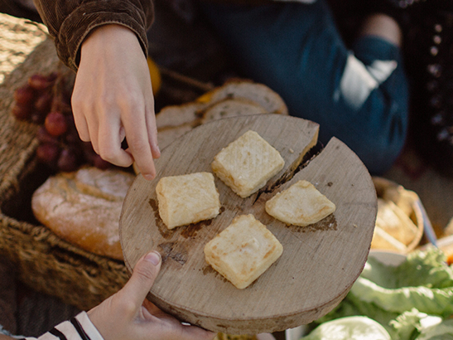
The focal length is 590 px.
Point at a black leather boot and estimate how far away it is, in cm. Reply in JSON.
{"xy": [442, 83], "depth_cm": 86.3}
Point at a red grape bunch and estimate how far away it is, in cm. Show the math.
Location: (54, 122)
Endpoints: (31, 76), (78, 167)
Size in the image = sqrt((78 - 31)^2 + (167 - 76)^2) = 102 px
Actual size: about 11.9 cm
Distance from the camera = focal length * actual size / size in the image = 590 * 11.9 / 102 = 68.8 cm
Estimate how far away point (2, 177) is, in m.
0.655
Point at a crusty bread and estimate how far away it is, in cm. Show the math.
Location: (84, 207)
Endpoints: (36, 190), (118, 220)
Size in the image = sqrt((118 - 36)^2 + (220 - 190)^2) = 87 px
Actual size: about 9.6 cm
Distance from the camera = focal length * actual size / size in the image = 590 * 9.6 / 87 = 65.1 cm
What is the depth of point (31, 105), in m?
0.696
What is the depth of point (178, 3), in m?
0.957
